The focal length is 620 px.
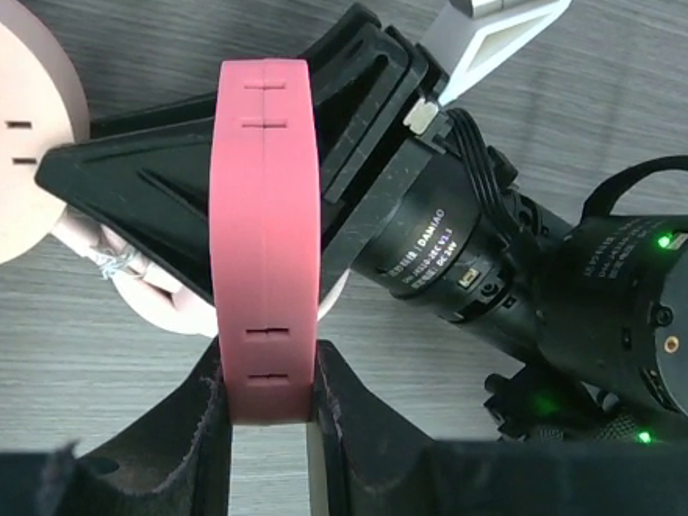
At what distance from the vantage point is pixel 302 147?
0.096 meters

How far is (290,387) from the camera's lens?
114 millimetres

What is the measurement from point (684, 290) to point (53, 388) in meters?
0.243

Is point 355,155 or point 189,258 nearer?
point 355,155

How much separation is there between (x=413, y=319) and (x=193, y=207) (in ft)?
0.545

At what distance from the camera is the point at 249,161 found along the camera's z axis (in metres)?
0.093

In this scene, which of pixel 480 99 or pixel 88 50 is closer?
pixel 88 50

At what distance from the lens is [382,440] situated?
3.24 inches

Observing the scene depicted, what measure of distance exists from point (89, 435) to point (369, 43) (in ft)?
0.701

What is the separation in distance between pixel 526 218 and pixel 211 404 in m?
0.158

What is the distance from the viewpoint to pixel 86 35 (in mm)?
240

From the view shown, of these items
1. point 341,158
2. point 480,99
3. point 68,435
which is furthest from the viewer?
point 480,99

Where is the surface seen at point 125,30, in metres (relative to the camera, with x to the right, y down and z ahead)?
(-0.090, -0.093, 0.246)

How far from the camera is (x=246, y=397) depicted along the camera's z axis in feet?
0.373

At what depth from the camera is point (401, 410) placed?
0.340 metres

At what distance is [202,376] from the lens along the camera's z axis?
4.28 inches

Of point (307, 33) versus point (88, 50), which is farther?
point (307, 33)

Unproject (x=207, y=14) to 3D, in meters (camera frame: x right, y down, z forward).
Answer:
(-0.058, -0.103, 0.258)

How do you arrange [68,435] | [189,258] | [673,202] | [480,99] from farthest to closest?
[673,202]
[480,99]
[68,435]
[189,258]

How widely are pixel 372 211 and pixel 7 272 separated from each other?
0.160m

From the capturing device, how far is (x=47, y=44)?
19.7cm

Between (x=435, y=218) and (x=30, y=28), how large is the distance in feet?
0.477

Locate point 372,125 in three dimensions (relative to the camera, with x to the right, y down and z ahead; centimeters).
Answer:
(0.8, -3.8, 17.9)
